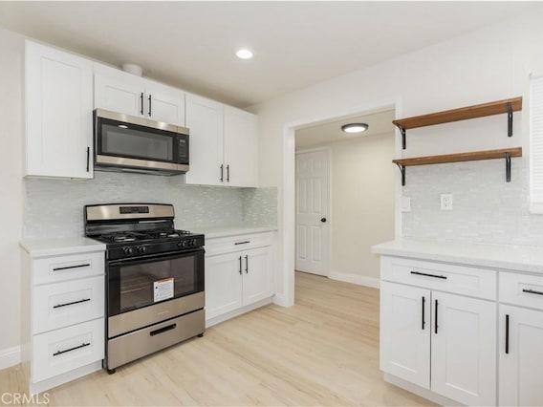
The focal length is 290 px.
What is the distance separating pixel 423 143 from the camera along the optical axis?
86.2 inches

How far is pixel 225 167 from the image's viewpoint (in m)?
3.17

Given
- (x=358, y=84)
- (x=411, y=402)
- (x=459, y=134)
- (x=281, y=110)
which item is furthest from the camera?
(x=281, y=110)

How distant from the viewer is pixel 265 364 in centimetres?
217

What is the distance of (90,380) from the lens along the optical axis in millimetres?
2003

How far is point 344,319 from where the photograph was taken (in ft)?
9.78

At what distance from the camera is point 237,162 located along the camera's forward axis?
10.9ft

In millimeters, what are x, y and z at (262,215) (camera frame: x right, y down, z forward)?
(-103, 143, 3534)

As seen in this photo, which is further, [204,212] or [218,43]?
[204,212]

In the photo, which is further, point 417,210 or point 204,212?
point 204,212

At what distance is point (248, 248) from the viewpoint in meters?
3.12

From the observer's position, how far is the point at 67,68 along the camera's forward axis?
6.98 feet

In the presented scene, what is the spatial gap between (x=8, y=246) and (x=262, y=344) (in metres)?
2.02

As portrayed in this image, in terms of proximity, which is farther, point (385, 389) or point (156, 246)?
point (156, 246)

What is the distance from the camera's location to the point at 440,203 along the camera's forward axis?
211cm

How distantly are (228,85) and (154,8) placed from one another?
1.24 m

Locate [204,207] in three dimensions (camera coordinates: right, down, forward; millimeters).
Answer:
(-756, 48, 3358)

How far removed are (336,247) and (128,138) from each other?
3.36 meters

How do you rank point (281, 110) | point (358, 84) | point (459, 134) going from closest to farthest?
point (459, 134) → point (358, 84) → point (281, 110)

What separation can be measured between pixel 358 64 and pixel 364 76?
13 centimetres

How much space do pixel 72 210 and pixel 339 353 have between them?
7.92 ft

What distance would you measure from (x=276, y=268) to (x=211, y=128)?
171cm

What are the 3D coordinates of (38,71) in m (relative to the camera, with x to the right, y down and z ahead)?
(-1.53, -0.88, 2.02)
